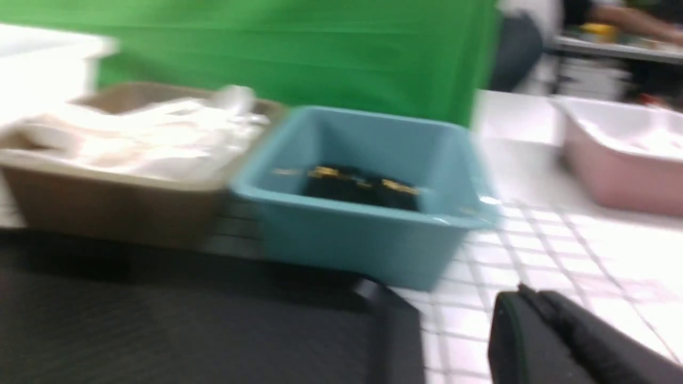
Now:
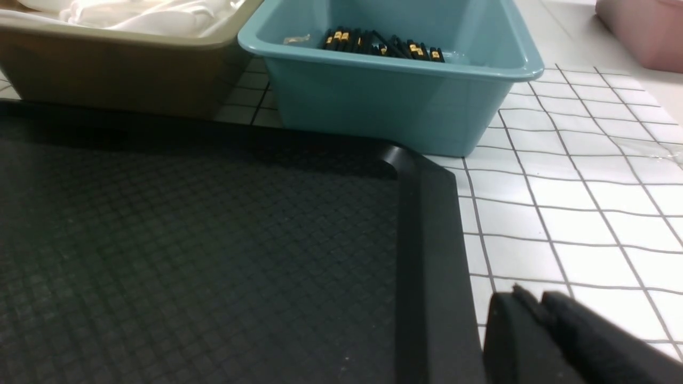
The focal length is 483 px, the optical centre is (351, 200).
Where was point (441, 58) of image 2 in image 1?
[413, 196]
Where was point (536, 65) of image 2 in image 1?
[492, 215]
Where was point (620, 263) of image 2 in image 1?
out of view
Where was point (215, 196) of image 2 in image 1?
[195, 329]
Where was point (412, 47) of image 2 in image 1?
[388, 183]
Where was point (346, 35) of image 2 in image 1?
[328, 170]
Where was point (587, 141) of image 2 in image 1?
[546, 276]
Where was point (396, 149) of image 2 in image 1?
[368, 283]
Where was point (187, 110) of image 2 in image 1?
[176, 241]
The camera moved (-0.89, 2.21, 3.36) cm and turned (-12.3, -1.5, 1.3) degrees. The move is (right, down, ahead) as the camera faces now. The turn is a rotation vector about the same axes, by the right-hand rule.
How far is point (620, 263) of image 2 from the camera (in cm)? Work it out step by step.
In image 1: out of view, so can't triangulate
Depth ≈ 31.6 cm
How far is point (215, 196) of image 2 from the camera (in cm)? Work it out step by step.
In image 1: (195, 329)
Lens distortion: small
Corrected for the turn = (195, 329) rotated by (12.3, 1.5, -1.3) degrees = (216, 225)
Parallax in y = 225 - 196 = 29 px
Pixels from centre = 225 - 200 = 25 px
Depth = (focal length × move down - pixels from centre × move ahead) / parallax = (483 × 2.21 - 25 × 3.36) / 29 = (1067.43 - 84) / 29 = 983.43 / 29 = 33.9 cm
